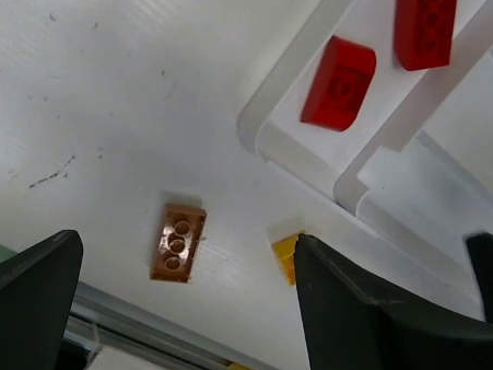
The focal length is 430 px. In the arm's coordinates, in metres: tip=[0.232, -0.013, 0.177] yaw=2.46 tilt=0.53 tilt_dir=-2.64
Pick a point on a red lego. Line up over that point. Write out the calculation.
Red lego: pixel (426, 0)
Spot straight below the gripper: (141, 127)
Error right in the image ≈ 0.187 m
Error up in the image ≈ 0.084 m
Image right, in the arm's axes = (cos(yaw), sin(yaw)) = (cos(2.46), sin(2.46)) = (-0.777, 0.630)
Image up, in the arm's axes = (-sin(yaw), cos(yaw)) = (-0.630, -0.777)
Move = error right * image right + error up * image up = 0.187 * (-0.777, 0.630) + 0.084 * (-0.630, -0.777) = (-0.198, 0.053) m
Target = tip + move = (0.232, -0.013) + (-0.198, 0.053) = (0.034, 0.040) m
Distance to move = sqrt((-0.198)^2 + 0.053^2) = 0.205 m
Lined up before moving (within 0.02 m)? 0.205 >= 0.02, so no
